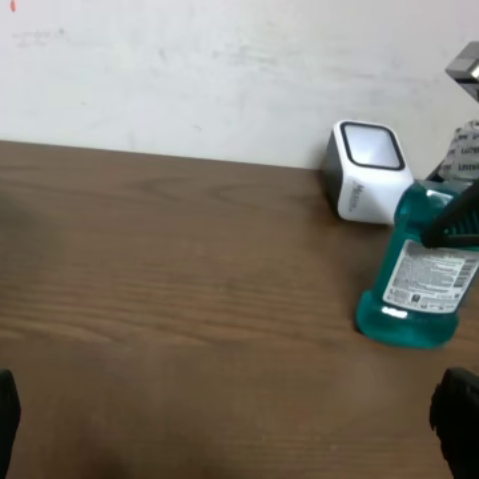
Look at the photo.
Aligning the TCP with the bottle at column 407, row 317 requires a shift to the right.
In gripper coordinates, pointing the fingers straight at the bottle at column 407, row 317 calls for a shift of 14.5 cm right and 13.0 cm down.
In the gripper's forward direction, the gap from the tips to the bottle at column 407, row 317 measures 20.6 cm.
